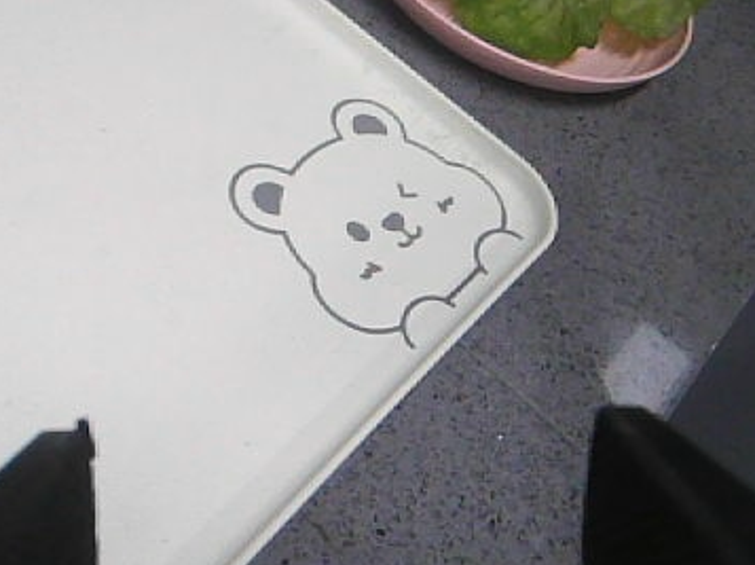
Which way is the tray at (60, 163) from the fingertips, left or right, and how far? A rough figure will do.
4 inches to the left
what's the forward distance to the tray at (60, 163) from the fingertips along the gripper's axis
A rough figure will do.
11 inches
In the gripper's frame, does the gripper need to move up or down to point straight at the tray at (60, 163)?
down
